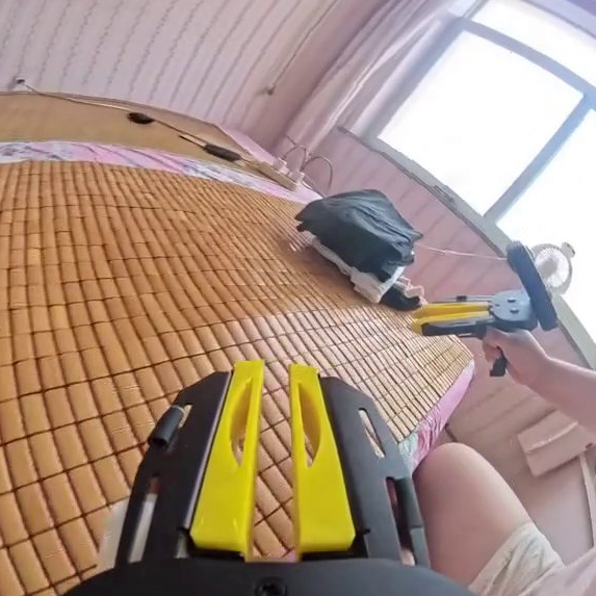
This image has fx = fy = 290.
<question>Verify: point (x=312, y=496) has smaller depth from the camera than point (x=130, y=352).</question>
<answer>yes</answer>
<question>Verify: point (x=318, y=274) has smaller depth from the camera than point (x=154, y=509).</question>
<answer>no</answer>
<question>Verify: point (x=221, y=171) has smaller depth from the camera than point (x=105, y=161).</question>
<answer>no</answer>
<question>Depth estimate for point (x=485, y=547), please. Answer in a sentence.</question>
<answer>In camera coordinates, point (x=485, y=547) has a depth of 10.2 inches.</answer>
